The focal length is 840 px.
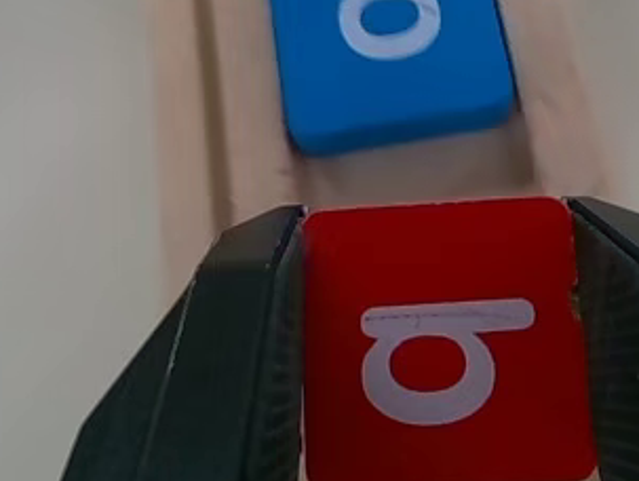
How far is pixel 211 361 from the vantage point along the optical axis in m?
0.069

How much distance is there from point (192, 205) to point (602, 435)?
0.210 ft

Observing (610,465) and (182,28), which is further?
(182,28)

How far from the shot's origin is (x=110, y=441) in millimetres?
67

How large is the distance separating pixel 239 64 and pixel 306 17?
1.4 cm

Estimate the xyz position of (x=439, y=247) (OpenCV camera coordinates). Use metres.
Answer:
(0.014, 0.001, 0.096)

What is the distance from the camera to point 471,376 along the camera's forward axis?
0.311ft

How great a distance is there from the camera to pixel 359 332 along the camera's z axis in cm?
9.6

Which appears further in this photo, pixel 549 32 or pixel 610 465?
pixel 549 32

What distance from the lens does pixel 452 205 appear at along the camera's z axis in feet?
0.317

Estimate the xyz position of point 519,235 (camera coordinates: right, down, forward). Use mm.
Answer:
(23, -1, 95)

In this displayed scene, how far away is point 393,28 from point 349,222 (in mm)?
34

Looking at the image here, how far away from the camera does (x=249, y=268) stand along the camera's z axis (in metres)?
0.080

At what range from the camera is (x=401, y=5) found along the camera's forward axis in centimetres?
11.6

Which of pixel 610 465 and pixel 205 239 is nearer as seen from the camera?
pixel 610 465

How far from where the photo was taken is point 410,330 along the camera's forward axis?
3.75 inches

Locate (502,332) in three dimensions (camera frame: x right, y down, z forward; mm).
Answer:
(21, 10, 94)

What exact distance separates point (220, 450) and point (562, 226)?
0.165 feet

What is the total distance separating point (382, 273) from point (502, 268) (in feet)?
0.045

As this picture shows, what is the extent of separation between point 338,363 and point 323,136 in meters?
0.033

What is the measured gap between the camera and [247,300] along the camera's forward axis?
0.245 feet
